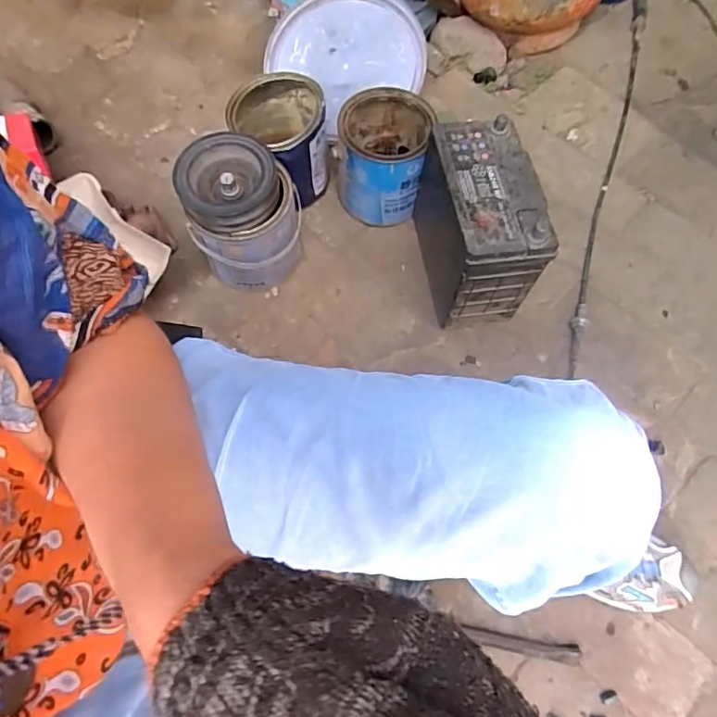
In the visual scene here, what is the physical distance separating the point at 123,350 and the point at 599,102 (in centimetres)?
109.4

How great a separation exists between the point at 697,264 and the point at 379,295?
0.545m

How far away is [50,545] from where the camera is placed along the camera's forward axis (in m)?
0.316

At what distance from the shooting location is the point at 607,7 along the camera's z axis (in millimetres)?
1137

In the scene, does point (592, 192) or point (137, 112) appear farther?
point (137, 112)

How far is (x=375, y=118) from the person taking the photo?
909 mm

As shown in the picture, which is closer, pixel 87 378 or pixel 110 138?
pixel 87 378

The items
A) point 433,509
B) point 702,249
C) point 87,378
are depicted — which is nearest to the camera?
point 87,378

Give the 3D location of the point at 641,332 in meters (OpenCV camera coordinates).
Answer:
(0.452, -0.042, 0.858)

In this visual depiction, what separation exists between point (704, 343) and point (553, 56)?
2.146 feet

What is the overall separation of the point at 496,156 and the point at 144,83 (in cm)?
78.3

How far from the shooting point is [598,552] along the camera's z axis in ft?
1.025

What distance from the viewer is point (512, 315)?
33.23 inches

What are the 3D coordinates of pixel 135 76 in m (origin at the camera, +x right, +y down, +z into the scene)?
(-0.463, -0.586, 1.118)

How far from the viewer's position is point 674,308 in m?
0.876

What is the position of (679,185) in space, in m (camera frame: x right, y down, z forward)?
(0.576, -0.310, 0.965)

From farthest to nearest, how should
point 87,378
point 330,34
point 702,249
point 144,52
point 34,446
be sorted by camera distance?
point 144,52
point 330,34
point 702,249
point 87,378
point 34,446

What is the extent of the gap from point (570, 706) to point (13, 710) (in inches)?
24.32

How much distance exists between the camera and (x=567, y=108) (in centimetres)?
103.8

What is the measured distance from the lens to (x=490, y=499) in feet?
0.974

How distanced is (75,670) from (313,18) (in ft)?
3.567

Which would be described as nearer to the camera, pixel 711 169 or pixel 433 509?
pixel 433 509

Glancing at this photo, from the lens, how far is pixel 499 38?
3.544ft
